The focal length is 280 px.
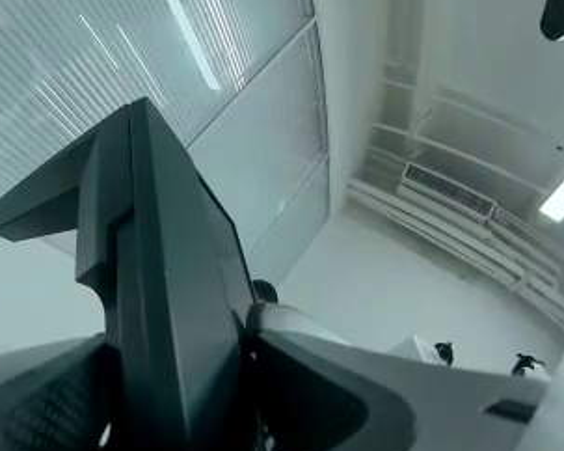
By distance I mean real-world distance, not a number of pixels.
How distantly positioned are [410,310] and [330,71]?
7.180 feet

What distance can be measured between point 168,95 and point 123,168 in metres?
0.831

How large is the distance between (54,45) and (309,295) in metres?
2.667

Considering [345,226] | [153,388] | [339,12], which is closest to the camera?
[153,388]

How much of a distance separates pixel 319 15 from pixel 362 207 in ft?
7.361

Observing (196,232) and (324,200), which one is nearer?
(196,232)

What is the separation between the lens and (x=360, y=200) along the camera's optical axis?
3074 mm

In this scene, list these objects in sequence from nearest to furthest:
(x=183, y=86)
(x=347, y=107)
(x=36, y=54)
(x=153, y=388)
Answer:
(x=153, y=388) → (x=36, y=54) → (x=183, y=86) → (x=347, y=107)

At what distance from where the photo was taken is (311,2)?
3.746ft

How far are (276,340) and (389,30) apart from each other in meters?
2.784

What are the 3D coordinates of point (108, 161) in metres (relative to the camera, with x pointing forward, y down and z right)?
(0.099, -0.027, -0.070)

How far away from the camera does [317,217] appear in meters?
2.712

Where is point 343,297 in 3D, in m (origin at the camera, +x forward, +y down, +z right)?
(2.736, 0.663, 0.584)

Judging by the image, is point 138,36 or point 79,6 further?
point 138,36

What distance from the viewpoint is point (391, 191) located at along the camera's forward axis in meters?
2.935

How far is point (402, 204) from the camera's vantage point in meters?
2.753

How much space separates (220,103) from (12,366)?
1.073 metres

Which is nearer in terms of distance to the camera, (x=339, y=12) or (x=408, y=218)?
(x=339, y=12)

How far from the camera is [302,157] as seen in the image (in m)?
1.827

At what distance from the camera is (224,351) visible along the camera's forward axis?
0.103m

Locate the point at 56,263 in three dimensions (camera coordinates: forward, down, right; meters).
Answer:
(0.633, 0.131, -0.632)

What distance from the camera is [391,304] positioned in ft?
8.886

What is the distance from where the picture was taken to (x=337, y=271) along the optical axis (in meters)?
2.858
